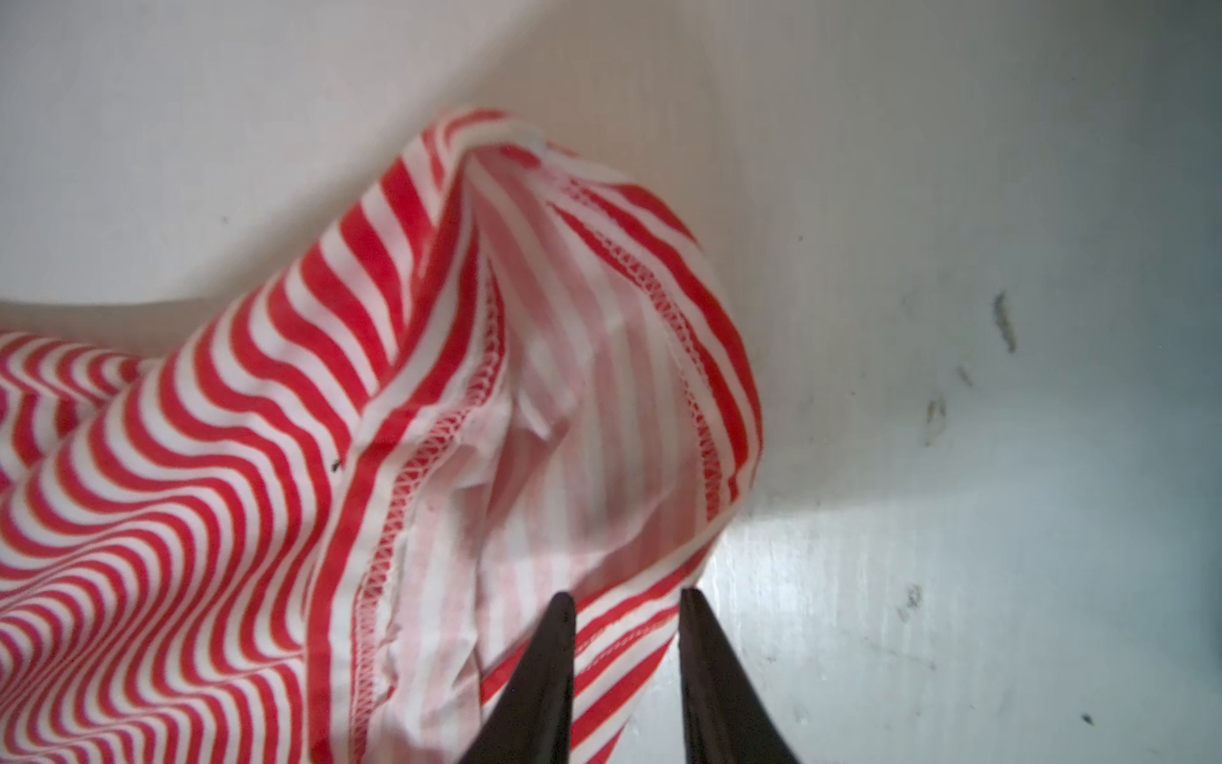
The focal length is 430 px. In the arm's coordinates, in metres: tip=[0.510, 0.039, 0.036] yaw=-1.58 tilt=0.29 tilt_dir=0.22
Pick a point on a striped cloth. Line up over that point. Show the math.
Striped cloth: at (303, 510)
Going straight down, the gripper lands at: (621, 597)
Error right in the image ~ -0.083 m
Error up in the image ~ 0.014 m
Image right, in the arm's axes = (cos(yaw), sin(yaw)) = (cos(-1.58), sin(-1.58)) = (-0.009, -1.000)
Image up, in the arm's axes = (-sin(yaw), cos(yaw)) = (1.000, -0.009)
Move = error right * image right + error up * image up = -0.083 * (-0.009, -1.000) + 0.014 * (1.000, -0.009) = (0.015, 0.083) m
Target = tip + move = (0.510, 0.039) + (0.015, 0.083) = (0.525, 0.122) m
Distance to move = sqrt(0.015**2 + 0.083**2) = 0.084 m
Lined up before moving (within 0.02 m)? 0.084 >= 0.02, so no
